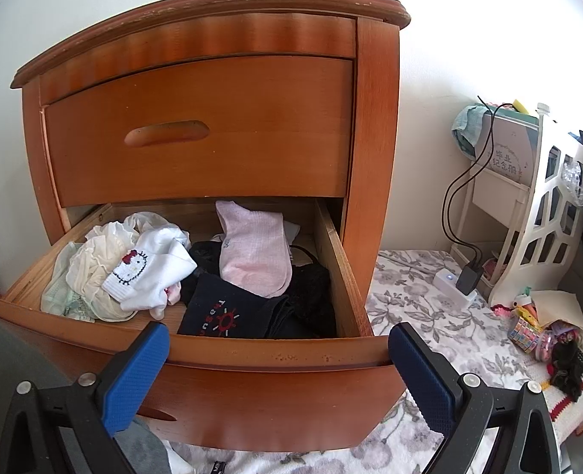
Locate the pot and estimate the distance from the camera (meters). I can't see the pot here.
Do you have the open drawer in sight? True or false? true
